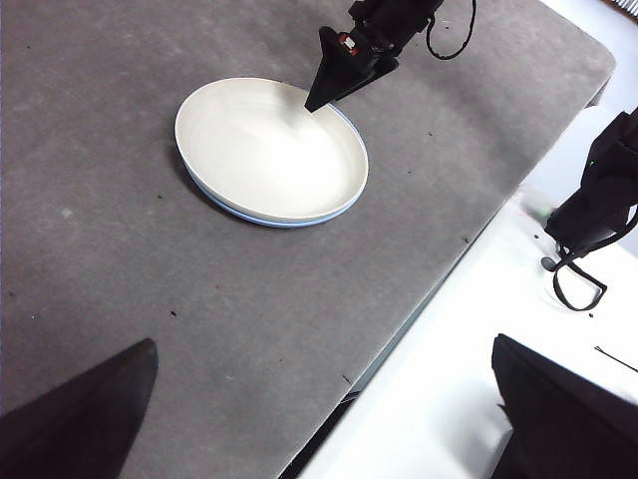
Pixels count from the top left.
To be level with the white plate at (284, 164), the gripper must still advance 15 in.
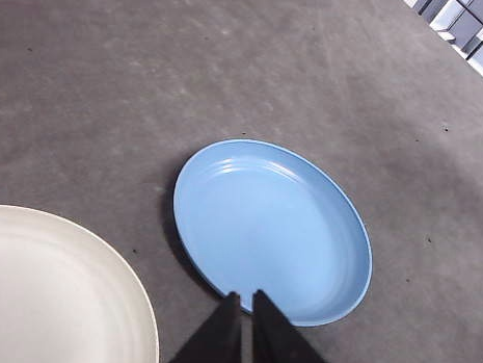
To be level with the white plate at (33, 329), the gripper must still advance 6 in.
